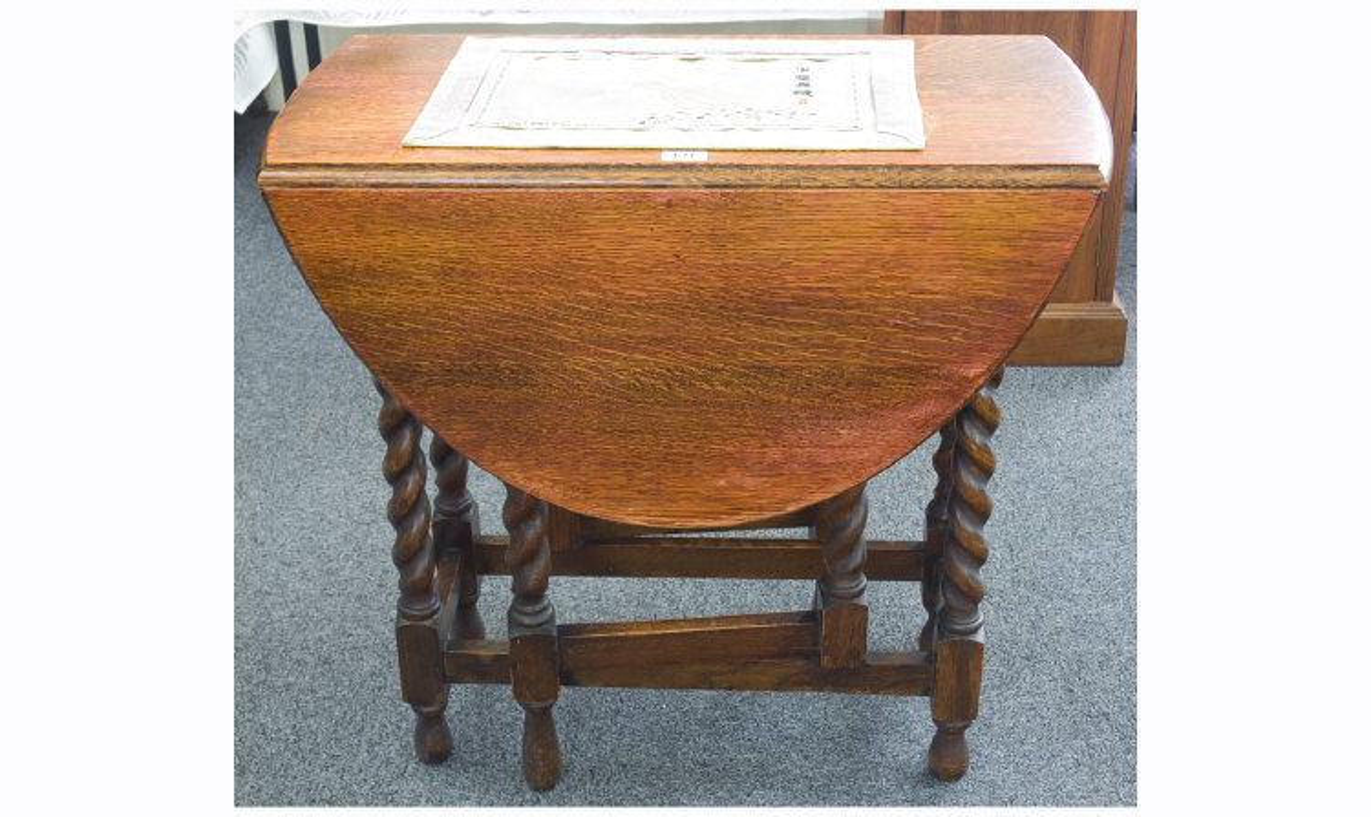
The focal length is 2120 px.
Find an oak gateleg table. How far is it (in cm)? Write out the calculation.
Pixel: (690, 371)
Edge pixels: (375, 379), (1011, 350)
Apparent span = √((1011 − 375)² + (379 − 350)²) = 637 px
Actual span ≈ 61.0 cm
Depth = focal length × actual span / apparent span = 2120 × 61.0 / 637 = 203.0 cm
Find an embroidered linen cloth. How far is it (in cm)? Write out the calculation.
Pixel: (675, 95)
Edge pixels: (430, 99), (916, 92)
Apparent span = √((916 − 430)² + (99 − 92)²) = 486 px
Actual span ≈ 48.7 cm
Depth = focal length × actual span / apparent span = 2120 × 48.7 / 486 = 212.4 cm
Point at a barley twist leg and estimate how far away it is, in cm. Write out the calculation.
Pixel: (962, 585)
Edge pixels: (947, 779), (999, 370)
Apparent span = √((999 − 947)² + (779 − 370)²) = 412 px
Actual span ≈ 43.1 cm
Depth = focal length × actual span / apparent span = 2120 × 43.1 / 412 = 221.8 cm
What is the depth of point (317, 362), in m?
3.152
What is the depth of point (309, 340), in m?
3.218
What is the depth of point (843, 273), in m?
1.979
